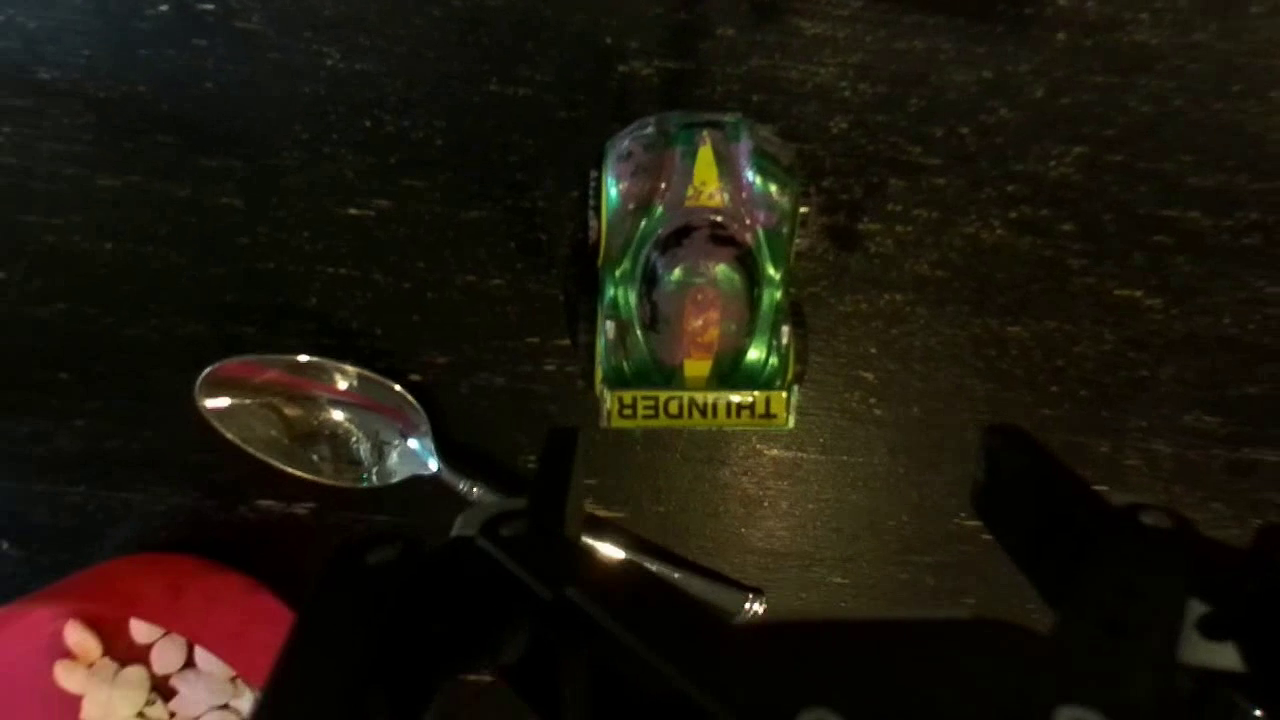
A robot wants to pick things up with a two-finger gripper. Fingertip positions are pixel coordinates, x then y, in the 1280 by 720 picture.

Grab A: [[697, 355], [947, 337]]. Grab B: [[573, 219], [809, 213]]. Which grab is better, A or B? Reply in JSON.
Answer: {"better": "B", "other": "finger_hits_object"}

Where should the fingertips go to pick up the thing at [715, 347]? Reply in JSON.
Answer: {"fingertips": [[561, 260], [819, 261]]}

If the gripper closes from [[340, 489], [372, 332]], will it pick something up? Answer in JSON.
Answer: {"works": true}

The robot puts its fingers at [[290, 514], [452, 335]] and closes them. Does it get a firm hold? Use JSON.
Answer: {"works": true}

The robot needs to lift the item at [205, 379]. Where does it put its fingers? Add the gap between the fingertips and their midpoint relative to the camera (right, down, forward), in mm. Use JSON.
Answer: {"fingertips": [[346, 503], [405, 336]], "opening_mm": 63, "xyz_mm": [-86, 19, 234]}

